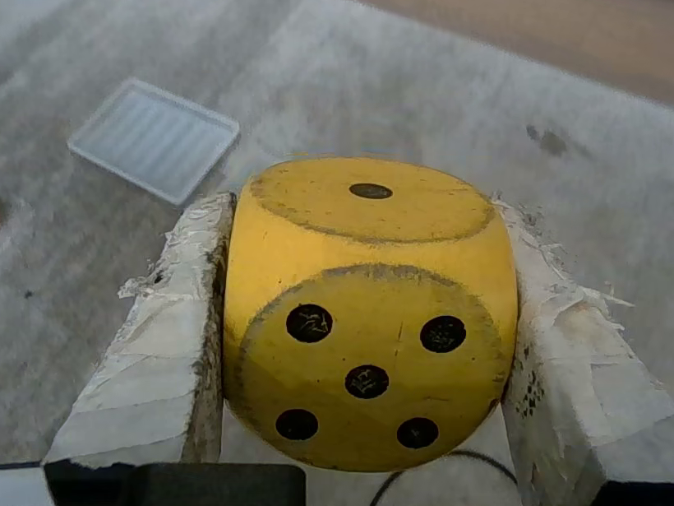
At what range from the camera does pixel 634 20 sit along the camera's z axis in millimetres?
981

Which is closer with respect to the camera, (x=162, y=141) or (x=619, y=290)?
(x=619, y=290)

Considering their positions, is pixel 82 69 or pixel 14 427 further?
pixel 82 69

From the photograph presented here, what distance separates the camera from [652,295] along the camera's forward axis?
741 millimetres

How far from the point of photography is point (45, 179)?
0.901 metres

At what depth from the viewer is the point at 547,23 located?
3.257ft

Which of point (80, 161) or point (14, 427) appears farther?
point (80, 161)

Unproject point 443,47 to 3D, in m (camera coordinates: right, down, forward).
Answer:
(0.194, -0.379, 0.977)

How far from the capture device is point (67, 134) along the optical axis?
3.105 ft

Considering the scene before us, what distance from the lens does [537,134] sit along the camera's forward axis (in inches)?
34.31

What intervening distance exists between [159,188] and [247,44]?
358 mm

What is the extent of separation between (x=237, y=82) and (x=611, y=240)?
2.248ft

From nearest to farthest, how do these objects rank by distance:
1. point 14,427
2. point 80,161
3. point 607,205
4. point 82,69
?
point 14,427, point 607,205, point 80,161, point 82,69

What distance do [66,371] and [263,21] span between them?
0.745 metres

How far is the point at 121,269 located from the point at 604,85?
85.8 cm

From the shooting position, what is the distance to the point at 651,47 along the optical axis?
0.949 metres

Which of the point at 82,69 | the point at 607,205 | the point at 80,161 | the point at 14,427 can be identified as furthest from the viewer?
the point at 82,69

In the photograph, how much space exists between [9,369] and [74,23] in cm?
74.9

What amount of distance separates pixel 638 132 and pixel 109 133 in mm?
899

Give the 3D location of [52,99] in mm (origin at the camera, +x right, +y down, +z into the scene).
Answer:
(-555, -297, 989)

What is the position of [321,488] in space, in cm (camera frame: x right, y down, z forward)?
(-2.0, 28.8, 65.0)

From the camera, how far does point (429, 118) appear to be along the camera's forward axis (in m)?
0.901

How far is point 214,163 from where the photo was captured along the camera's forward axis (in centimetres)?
88.7
